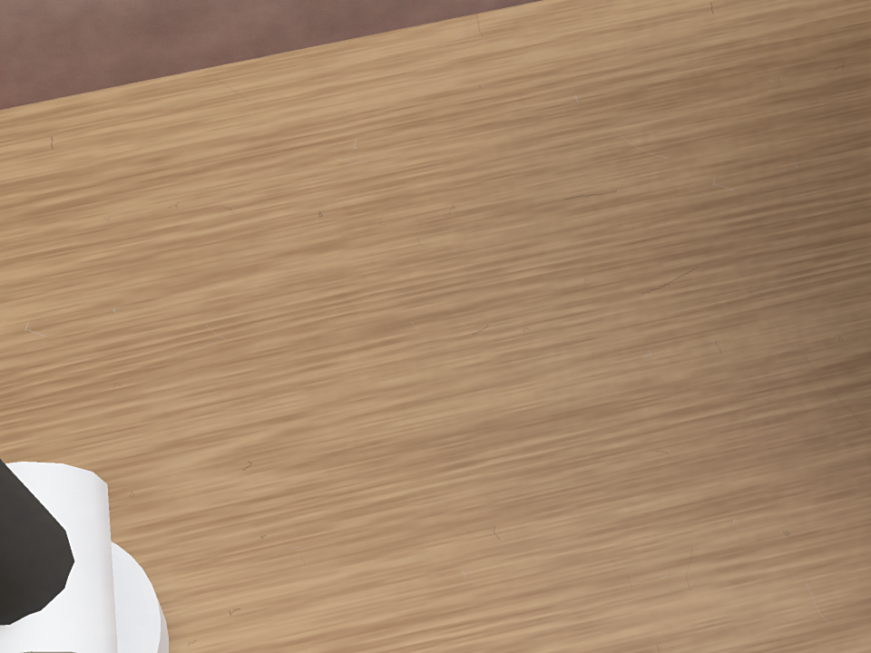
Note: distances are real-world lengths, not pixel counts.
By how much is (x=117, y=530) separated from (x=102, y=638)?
13.0 cm

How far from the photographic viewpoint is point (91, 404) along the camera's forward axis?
0.903 meters

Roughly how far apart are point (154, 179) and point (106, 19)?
0.595 ft

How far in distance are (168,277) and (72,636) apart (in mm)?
228

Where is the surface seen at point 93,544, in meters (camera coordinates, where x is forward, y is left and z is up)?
(0.765, 0.123, -0.078)

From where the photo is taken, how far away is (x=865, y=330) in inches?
36.02

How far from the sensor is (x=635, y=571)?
87.0 cm

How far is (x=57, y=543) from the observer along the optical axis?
0.736 metres

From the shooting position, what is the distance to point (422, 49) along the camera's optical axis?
976 mm

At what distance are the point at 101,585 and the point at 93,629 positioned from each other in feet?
0.061

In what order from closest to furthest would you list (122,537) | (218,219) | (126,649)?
(126,649) → (122,537) → (218,219)

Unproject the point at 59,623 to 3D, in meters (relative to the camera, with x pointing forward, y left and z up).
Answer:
(0.740, 0.131, -0.103)

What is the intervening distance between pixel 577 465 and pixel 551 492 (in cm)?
1.7

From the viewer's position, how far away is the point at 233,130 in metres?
0.958

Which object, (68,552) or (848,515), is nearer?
(68,552)

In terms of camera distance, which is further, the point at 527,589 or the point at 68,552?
the point at 527,589

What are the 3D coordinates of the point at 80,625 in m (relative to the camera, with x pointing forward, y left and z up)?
(0.745, 0.124, -0.105)

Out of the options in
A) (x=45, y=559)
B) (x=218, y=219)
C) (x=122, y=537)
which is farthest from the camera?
(x=218, y=219)

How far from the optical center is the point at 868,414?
899 mm

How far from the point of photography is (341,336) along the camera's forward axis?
915 mm

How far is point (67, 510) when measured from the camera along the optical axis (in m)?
0.761

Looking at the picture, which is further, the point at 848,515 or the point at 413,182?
the point at 413,182

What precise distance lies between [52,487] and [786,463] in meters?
0.311
